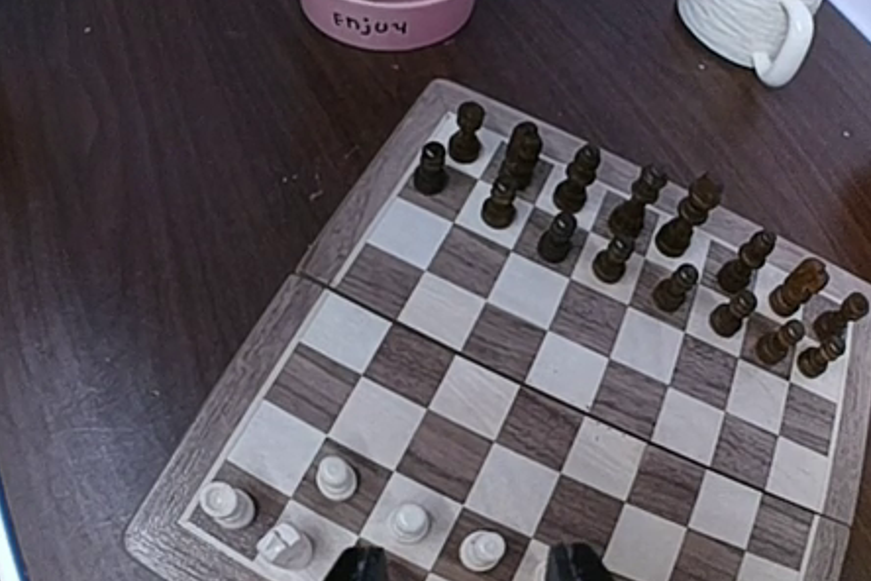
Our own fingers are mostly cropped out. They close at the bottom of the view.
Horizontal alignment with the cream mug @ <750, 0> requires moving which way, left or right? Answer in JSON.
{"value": "right"}
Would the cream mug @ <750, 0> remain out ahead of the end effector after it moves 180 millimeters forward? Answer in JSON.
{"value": true}
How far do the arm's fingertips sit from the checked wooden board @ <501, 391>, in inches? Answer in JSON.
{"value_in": 7.3}
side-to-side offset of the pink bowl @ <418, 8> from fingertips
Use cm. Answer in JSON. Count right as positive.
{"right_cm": -2.6}
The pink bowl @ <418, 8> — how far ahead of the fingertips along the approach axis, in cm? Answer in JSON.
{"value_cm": 33.9}
